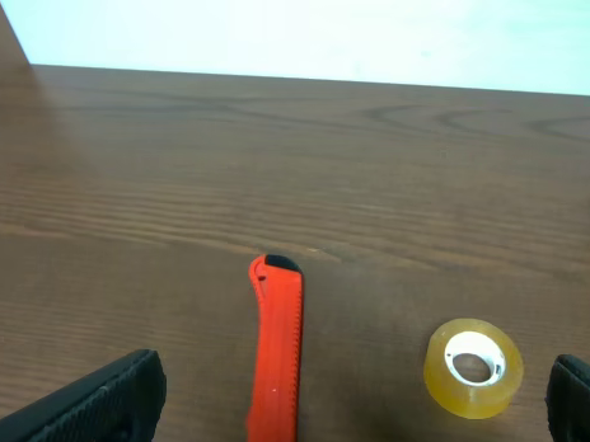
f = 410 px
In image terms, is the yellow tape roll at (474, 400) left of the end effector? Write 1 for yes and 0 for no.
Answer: 0
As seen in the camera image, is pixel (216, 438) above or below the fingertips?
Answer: Below
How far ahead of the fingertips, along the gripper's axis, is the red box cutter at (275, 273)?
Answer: Approximately 0.171 metres
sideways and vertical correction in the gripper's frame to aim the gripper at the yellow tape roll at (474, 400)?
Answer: 0.066 metres to the right and 0.108 metres down
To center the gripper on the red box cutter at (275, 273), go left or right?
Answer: Left
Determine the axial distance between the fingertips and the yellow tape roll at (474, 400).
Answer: Approximately 0.088 metres
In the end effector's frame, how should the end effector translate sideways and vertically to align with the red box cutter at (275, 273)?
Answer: 0.053 metres to the left and 0.080 metres down
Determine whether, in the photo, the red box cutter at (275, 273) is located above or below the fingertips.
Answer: Above
